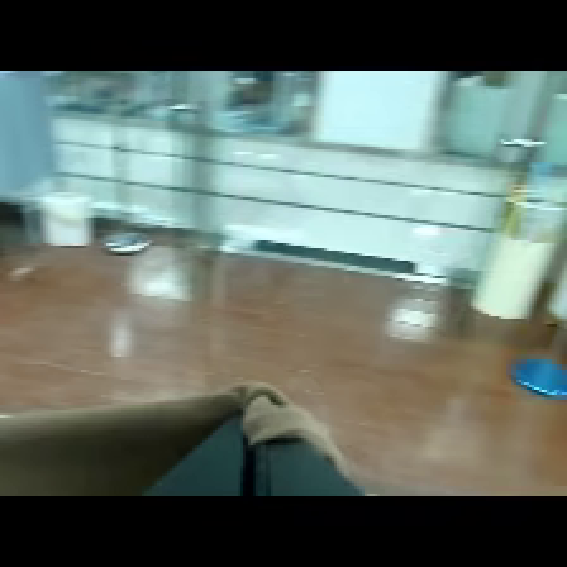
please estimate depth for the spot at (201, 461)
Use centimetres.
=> I'd estimate 15.0cm.
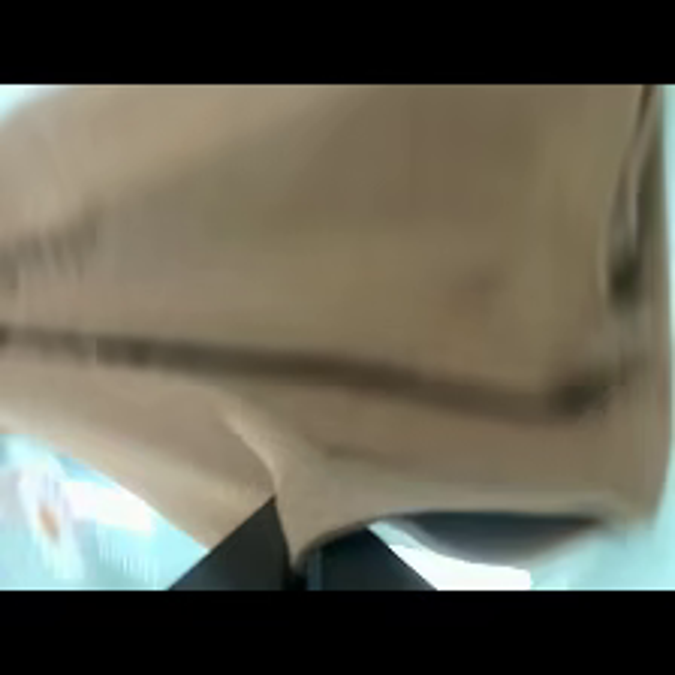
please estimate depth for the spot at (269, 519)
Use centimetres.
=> I'd estimate 16.8cm.
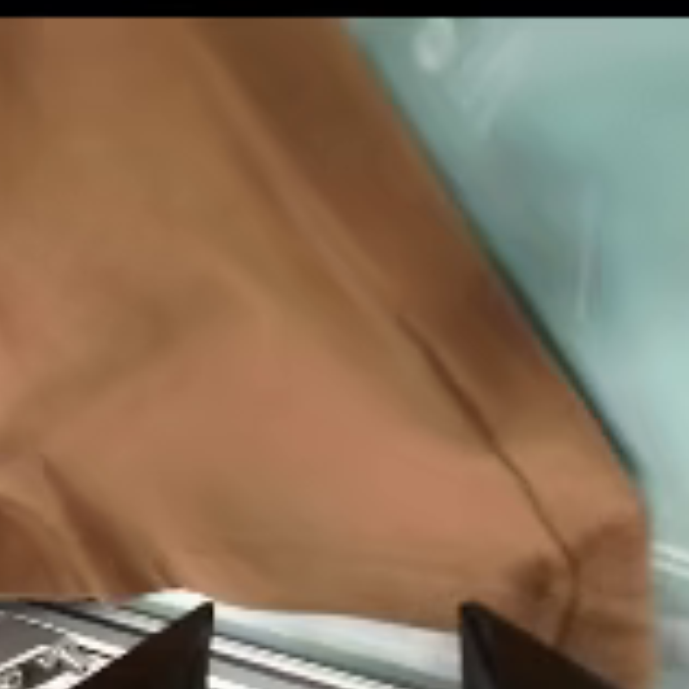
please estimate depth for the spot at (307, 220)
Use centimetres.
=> I'd estimate 17.8cm.
